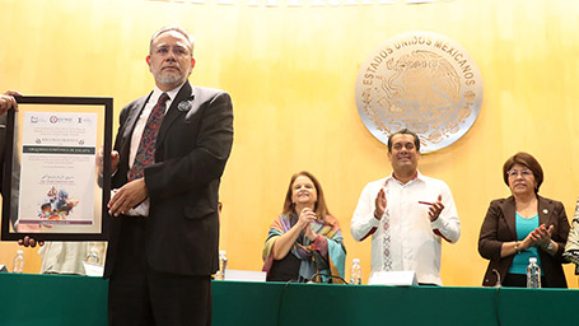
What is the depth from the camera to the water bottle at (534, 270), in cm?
291.2
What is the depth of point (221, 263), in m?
3.39
